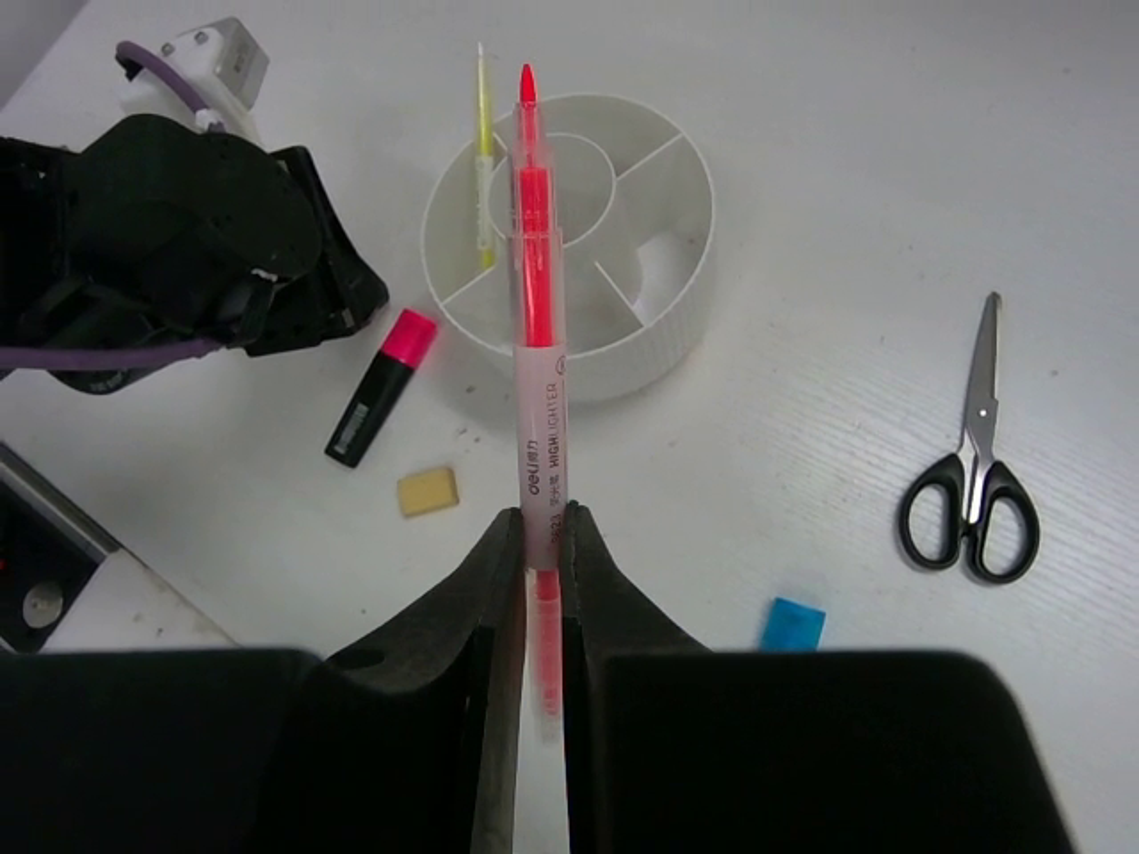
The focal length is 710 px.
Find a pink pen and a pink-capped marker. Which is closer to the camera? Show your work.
Pink pen: at (540, 306), depth ≈ 12.0 cm
Pink-capped marker: at (404, 347), depth ≈ 43.6 cm
Comparison: 12.0 < 43.6
Answer: pink pen
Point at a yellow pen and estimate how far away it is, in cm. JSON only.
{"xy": [484, 143], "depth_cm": 36.4}
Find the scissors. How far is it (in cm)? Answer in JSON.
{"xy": [970, 475], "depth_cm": 35.7}
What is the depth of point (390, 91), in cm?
51.1
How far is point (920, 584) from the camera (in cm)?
35.3
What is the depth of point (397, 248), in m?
0.474
